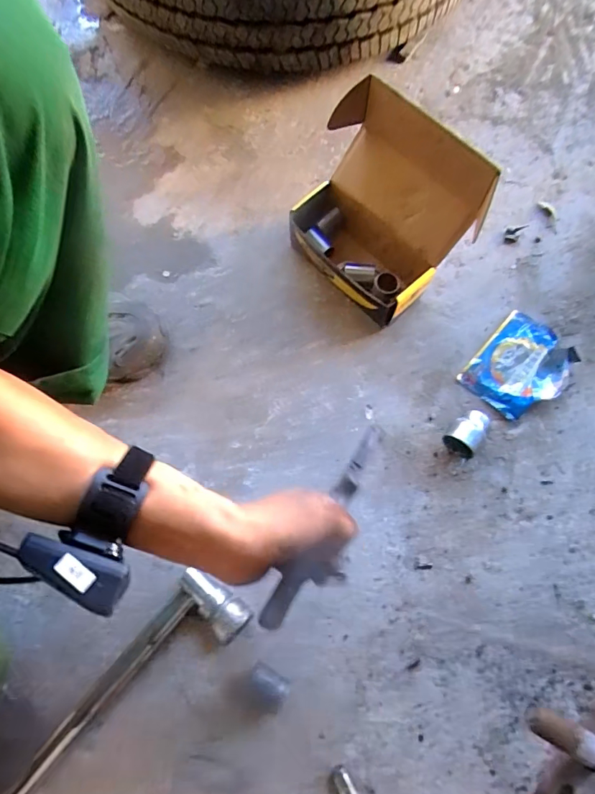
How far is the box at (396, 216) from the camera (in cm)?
51.2
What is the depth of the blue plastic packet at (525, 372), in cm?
54.5
